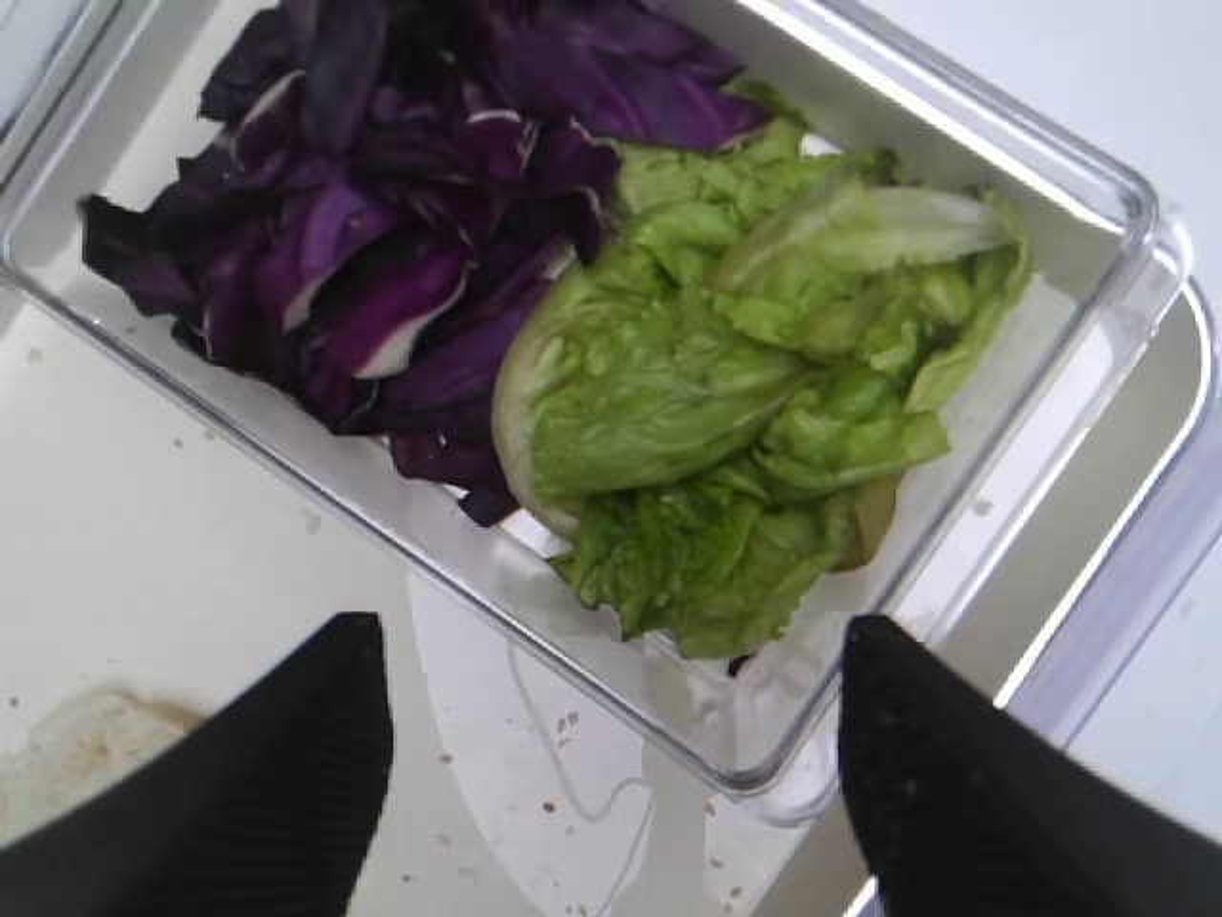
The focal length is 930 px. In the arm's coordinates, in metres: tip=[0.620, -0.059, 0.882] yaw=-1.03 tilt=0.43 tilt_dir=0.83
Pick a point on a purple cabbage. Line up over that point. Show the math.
Purple cabbage: pixel (382, 213)
Going straight down, the gripper lands at: (659, 597)
Gap right in the image ≈ -0.062 m
Gap up in the image ≈ 0.083 m
Image right, in the arm's axes = (cos(yaw), sin(yaw)) = (cos(-1.03), sin(-1.03)) = (0.515, -0.857)
Image up, in the arm's axes = (-sin(yaw), cos(yaw)) = (0.857, 0.515)
Move = gap right · image right + gap up · image up = -0.062 · (0.515, -0.857) + 0.083 · (0.857, 0.515) = (0.039, 0.096) m
New position = tip + move = (0.620, -0.059) + (0.039, 0.096) = (0.659, 0.037) m
Length of the move = √(0.039² + 0.096²) = 0.104 m
Lined up before moving (within 0.02 m)? 0.104 ≥ 0.02, so no
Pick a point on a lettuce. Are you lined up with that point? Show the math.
Lettuce: pixel (736, 394)
Going straight down, the gripper lands at: (659, 597)
Gap right in the image ≈ 0.016 m
Gap up in the image ≈ 0.043 m
Image right, in the arm's axes = (cos(yaw), sin(yaw)) = (cos(-1.03), sin(-1.03)) = (0.515, -0.857)
Image up, in the arm's axes = (-sin(yaw), cos(yaw)) = (0.857, 0.515)
Move = gap right · image right + gap up · image up = 0.016 · (0.515, -0.857) + 0.043 · (0.857, 0.515) = (0.045, 0.008) m
New position = tip + move = (0.620, -0.059) + (0.045, 0.008) = (0.665, -0.051) m
Length of the move = √(0.045² + 0.008²) = 0.046 m
Lined up (within 0.02 m)? 0.046 ≥ 0.02, so no
